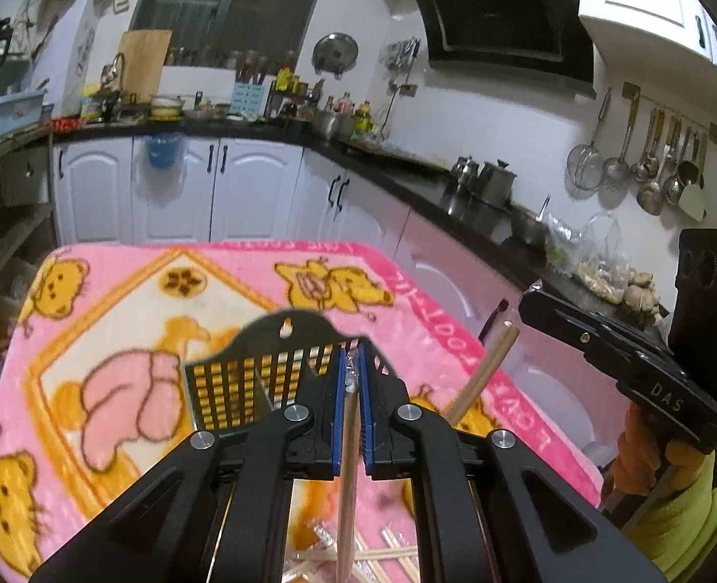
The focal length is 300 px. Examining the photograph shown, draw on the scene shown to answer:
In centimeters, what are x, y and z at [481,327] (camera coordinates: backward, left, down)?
(-59.9, -26.3, 7.8)

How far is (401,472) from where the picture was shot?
0.07m

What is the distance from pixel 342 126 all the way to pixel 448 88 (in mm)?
583

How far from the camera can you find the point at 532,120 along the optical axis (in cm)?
89.3

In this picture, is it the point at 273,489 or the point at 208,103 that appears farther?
the point at 208,103

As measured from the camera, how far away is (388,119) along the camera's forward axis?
1596 mm

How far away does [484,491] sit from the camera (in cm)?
6.1

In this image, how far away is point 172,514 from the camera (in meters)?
0.04

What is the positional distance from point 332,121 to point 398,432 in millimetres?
1514

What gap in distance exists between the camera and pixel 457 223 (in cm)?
61.6

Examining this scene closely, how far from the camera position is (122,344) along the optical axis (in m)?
0.30

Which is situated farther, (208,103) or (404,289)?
(208,103)

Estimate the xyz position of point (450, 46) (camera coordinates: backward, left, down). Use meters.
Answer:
(-1.006, -0.444, -1.134)

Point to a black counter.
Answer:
(396, 169)

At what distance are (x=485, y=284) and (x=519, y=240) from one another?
0.530ft

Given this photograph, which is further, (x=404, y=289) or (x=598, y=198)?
(x=598, y=198)

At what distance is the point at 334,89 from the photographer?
5.323 ft

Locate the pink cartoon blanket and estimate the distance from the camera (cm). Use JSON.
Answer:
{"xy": [104, 315], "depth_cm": 32.7}

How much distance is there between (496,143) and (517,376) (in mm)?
990

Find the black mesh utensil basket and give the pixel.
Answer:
(250, 378)
